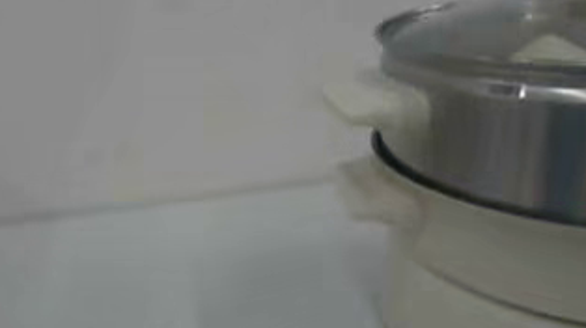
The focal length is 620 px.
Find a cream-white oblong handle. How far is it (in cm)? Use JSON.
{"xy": [376, 196], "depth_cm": 37.8}
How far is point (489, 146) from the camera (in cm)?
30.0
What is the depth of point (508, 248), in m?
0.314
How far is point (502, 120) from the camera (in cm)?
29.0
